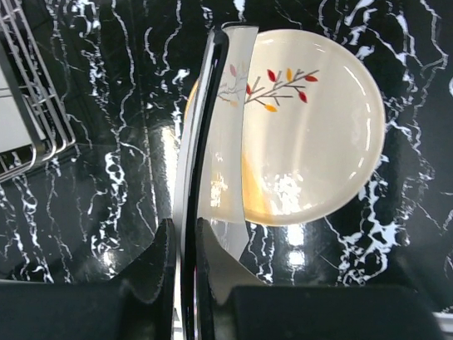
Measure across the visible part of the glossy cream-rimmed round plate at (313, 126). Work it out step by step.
Real size: about 19.3 cm
Edge pixels: (309, 220), (317, 35)
Size in the image = sqrt((317 - 309)^2 + (220 - 35)^2) = 185 px
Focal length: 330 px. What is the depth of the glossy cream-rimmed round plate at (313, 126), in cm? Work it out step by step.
Depth = focal length * real size / size in the image = 330 * 19.3 / 185 = 34.4 cm
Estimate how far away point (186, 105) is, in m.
0.383
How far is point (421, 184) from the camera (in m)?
0.333
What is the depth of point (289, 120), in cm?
34.9
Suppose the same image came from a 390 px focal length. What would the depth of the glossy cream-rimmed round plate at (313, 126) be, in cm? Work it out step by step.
Depth = focal length * real size / size in the image = 390 * 19.3 / 185 = 40.7 cm
